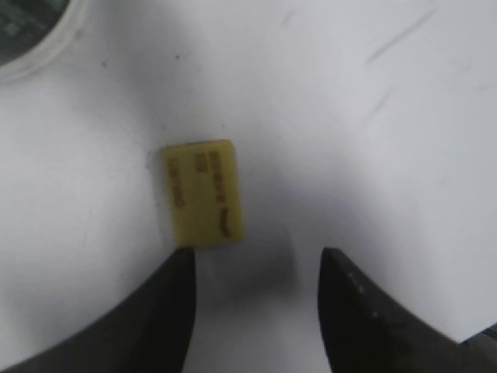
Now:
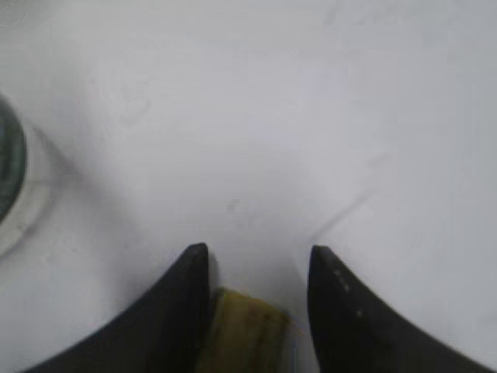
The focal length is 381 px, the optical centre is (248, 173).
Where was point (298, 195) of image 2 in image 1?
[347, 22]
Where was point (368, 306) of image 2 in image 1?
on the gripper
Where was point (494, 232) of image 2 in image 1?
out of view
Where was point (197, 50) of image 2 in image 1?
out of view
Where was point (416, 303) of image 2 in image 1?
[438, 132]
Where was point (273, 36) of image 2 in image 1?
out of view
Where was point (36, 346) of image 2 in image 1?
[103, 155]
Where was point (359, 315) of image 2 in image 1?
on the gripper
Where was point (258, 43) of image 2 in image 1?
out of view
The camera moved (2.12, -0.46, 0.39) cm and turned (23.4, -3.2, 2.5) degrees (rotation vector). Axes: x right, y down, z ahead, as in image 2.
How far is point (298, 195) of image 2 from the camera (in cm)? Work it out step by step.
Same point in image 1: (347, 22)
Lens distortion: small
Without the rotation = (347, 22) rotated by (-23.4, 3.2, -2.5) degrees = (359, 180)
Disparity in x = 359 − 298 = 61 px
Pixels from centre = 359 − 248 = 111 px
Depth = (focal length × move right − pixels from centre × move ahead) / disparity = (381 × 2.12 − 111 × 0.39) / 61 = (807.72 − 43.29) / 61 = 764.43 / 61 = 12.5 cm
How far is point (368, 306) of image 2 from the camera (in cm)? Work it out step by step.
Same point in image 1: it moves with the camera, so can't triangulate
Depth by eye ≈ 8.3 cm
